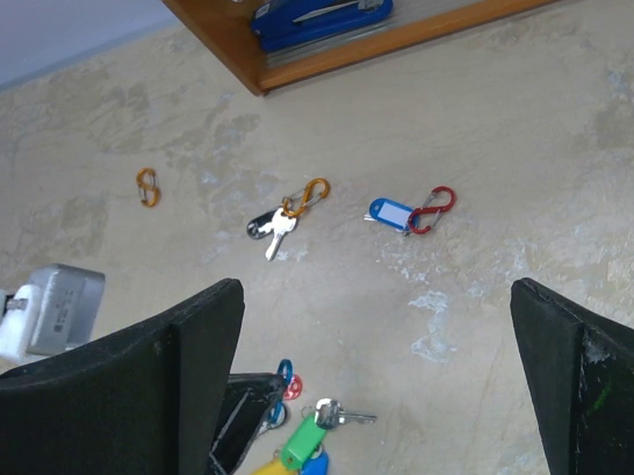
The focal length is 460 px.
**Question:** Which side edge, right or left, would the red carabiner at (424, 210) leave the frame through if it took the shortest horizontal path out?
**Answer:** right

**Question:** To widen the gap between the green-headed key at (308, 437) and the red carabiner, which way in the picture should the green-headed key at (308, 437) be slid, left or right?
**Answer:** left

